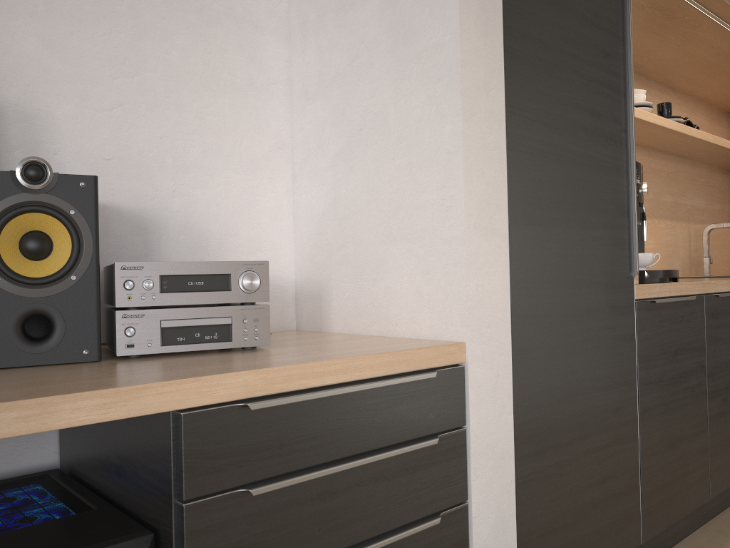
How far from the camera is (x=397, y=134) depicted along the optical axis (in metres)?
1.43

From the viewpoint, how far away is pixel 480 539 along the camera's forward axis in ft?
4.28

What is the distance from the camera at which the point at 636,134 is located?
2878 mm

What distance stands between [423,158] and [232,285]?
495 millimetres

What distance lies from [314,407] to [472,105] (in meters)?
0.70

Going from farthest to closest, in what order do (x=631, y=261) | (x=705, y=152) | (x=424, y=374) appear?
1. (x=705, y=152)
2. (x=631, y=261)
3. (x=424, y=374)

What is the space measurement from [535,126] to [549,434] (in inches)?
28.5

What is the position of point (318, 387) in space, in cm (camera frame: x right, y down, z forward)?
(-8, 19, 107)

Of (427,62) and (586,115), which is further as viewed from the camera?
(586,115)

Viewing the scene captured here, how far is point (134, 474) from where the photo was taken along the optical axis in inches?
39.0

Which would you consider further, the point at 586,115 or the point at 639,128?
the point at 639,128

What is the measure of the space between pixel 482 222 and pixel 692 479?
1.31 meters

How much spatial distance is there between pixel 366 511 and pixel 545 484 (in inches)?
22.0

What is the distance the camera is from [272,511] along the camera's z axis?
38.4 inches

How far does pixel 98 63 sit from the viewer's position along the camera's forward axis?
4.59ft

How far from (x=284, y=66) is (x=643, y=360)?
4.30 ft

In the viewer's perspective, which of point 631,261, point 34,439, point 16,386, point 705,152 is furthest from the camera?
point 705,152

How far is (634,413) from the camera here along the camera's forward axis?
178cm

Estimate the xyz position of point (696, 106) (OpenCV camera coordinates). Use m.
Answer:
(1.91, -0.96, 3.64)

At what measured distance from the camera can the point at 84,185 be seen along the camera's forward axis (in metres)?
1.10

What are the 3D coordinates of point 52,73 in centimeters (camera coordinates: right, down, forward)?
(-66, -42, 134)

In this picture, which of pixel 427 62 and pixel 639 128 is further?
pixel 639 128

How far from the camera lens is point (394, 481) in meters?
1.15
